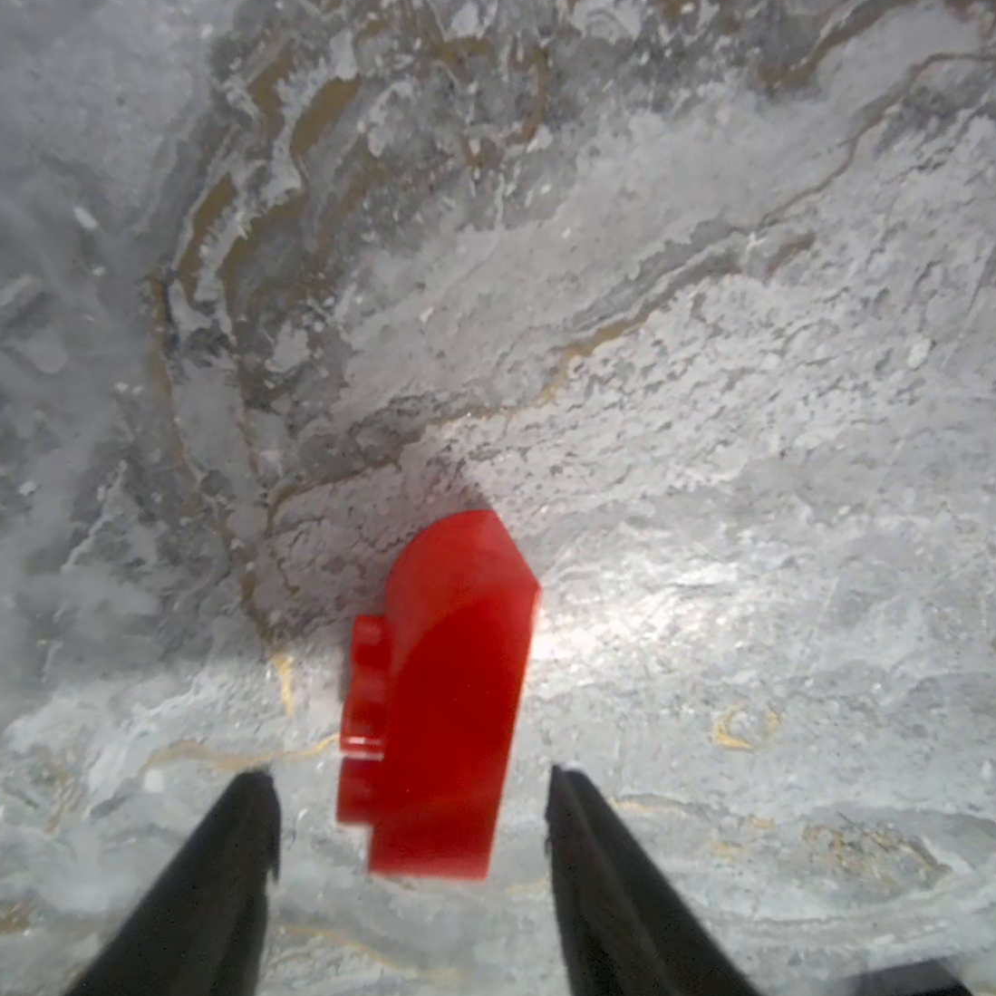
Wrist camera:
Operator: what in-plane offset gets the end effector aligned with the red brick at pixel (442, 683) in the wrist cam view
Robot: Roughly 0.4cm right and 2.5cm up.
